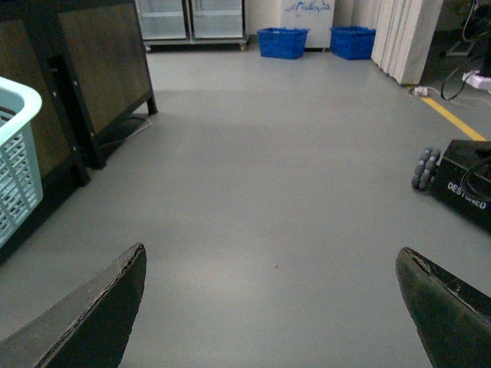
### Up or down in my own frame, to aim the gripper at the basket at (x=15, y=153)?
Down.

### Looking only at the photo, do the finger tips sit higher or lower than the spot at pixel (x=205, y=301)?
Higher.

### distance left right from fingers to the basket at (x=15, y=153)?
306mm to the left.

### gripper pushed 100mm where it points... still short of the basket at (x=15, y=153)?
Yes.

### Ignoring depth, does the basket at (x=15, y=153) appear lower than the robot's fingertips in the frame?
No.

